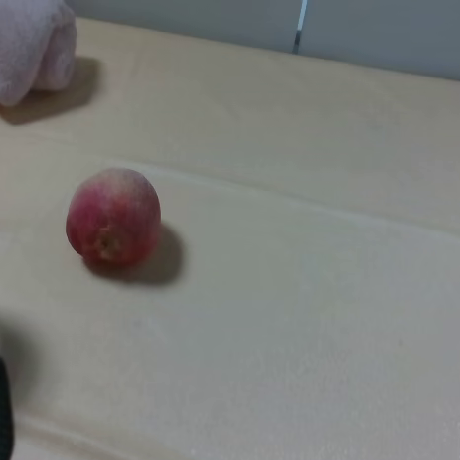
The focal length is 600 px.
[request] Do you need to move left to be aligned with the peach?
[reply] Yes.
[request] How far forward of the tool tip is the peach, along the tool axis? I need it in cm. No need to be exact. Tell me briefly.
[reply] About 29 cm along the axis.
